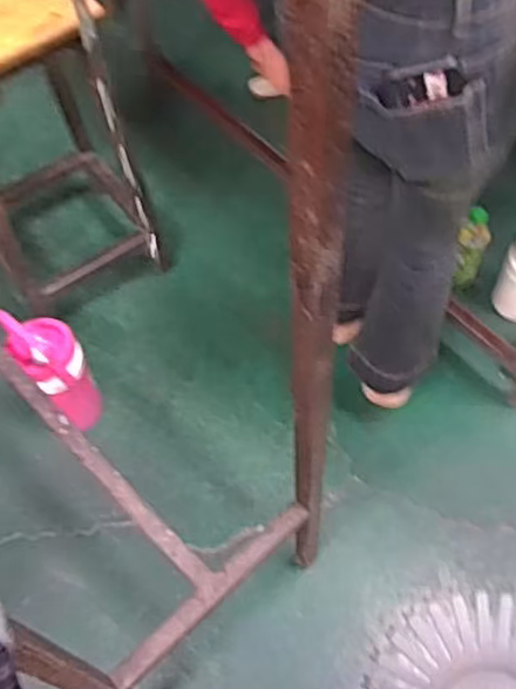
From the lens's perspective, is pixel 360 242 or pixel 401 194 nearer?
pixel 401 194

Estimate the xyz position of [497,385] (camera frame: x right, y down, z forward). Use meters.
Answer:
(0.496, 0.087, 1.556)

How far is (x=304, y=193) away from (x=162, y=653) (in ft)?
2.390

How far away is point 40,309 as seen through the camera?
168.8 cm

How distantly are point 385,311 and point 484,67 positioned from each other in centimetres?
58.5

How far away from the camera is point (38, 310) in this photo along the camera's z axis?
1.686m

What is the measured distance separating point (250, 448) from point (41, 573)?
0.452 meters

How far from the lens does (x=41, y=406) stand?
1217 mm

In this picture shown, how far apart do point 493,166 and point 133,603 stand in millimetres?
962

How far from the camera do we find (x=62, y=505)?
1.482 m

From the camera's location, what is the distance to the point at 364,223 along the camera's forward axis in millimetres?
1288

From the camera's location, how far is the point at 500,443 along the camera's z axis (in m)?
1.502

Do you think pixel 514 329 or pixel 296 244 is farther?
pixel 514 329

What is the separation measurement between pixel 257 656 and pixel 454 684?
0.817m

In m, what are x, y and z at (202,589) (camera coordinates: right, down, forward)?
(-0.075, 0.341, 1.051)

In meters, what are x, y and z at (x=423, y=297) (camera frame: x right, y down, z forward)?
(0.271, -0.073, 1.242)

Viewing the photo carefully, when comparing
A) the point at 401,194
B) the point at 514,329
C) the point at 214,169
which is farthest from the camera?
the point at 214,169

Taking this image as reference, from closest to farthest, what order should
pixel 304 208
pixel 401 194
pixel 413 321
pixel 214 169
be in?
pixel 304 208
pixel 401 194
pixel 413 321
pixel 214 169

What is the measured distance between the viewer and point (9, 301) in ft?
5.696

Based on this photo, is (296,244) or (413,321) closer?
(296,244)

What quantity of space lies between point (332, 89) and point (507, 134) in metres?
0.535

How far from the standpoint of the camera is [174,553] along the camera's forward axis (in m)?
1.068

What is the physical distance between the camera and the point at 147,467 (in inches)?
60.15
